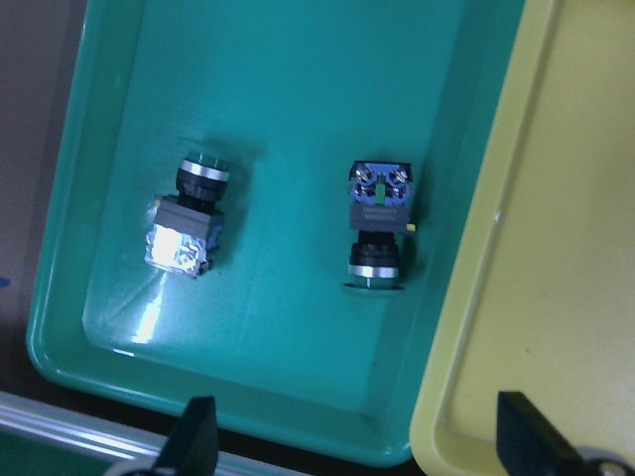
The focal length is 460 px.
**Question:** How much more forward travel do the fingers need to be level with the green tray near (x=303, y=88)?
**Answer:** Projected onto the approach axis, the distance from the fingertips to the green tray near (x=303, y=88) comes to 13.7cm.

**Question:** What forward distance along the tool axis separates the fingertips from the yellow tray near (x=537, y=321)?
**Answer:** Counting only the direction the gripper points, the yellow tray near (x=537, y=321) is ahead of the jaw tips by 12.4cm.

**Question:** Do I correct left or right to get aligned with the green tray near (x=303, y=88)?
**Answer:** The green tray near (x=303, y=88) lies to the gripper's left.

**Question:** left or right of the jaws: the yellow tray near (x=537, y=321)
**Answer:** In the photo, the yellow tray near (x=537, y=321) is found to the right of the gripper.

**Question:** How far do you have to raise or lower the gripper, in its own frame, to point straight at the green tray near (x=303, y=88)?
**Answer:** According to the wrist camera, the green tray near (x=303, y=88) sits relative to the claw's center line at 13.4cm up.

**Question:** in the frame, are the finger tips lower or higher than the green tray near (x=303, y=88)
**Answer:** In the frame, the finger tips appear lower than the green tray near (x=303, y=88).

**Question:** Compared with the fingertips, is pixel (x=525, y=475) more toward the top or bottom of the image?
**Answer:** Pixel (x=525, y=475) is nearer the bottom of the image than the fingertips.

